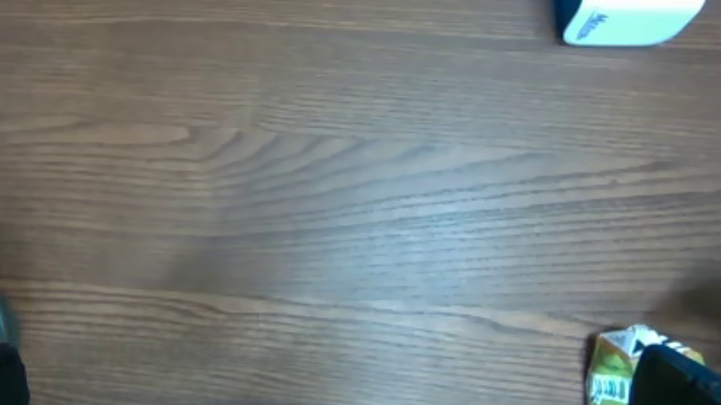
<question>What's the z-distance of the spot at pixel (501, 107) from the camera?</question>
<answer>Around 45.3 cm</answer>
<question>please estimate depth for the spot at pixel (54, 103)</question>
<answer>Around 42.4 cm</answer>
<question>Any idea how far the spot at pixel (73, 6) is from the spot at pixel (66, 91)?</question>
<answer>Around 7.2 cm</answer>
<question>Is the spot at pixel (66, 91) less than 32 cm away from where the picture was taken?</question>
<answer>Nope</answer>
